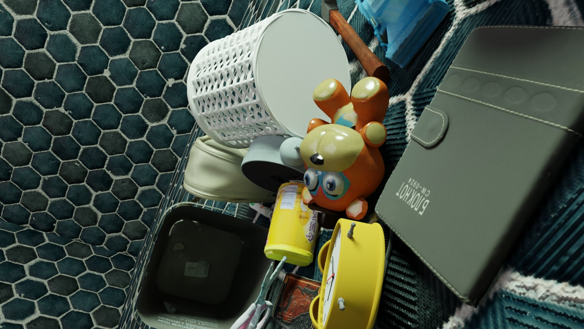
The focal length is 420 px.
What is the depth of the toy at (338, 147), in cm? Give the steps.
Opposite edges: (365, 77), (356, 220)
True size ≈ 16.6 cm
Size in pixels = √((365 - 356)² + (220 - 77)²) = 143 px
Depth = focal length × true size / size in pixels = 420 × 16.6 / 143 = 48.8 cm
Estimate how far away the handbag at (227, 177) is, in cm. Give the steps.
Opposite edges: (184, 174), (275, 198)
True size ≈ 17.4 cm
Size in pixels = √((275 - 184)² + (198 - 174)²) = 94 px
Depth = focal length × true size / size in pixels = 420 × 17.4 / 94 = 77.7 cm
